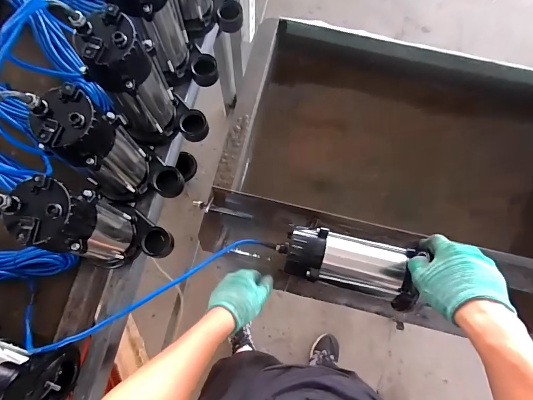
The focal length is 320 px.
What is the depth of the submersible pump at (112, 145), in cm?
53.5
